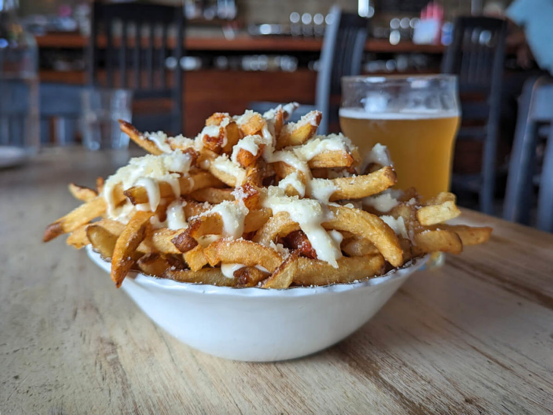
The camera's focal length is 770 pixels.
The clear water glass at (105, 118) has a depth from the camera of 1017 mm.
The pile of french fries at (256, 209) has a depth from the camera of 407 mm.
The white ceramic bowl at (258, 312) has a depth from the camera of 393 mm.
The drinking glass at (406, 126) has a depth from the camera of 575 mm.
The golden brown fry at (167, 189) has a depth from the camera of 414 mm.
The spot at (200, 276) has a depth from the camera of 393 mm.
